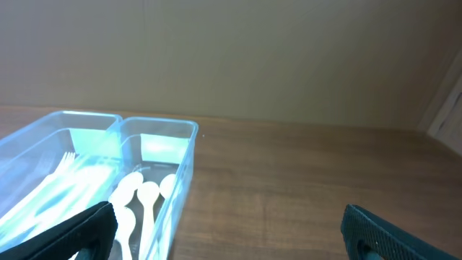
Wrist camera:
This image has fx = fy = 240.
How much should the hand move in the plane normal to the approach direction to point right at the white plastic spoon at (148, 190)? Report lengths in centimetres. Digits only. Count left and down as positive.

13.2, 17.6

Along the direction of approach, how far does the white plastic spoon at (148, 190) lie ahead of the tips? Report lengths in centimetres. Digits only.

23.1

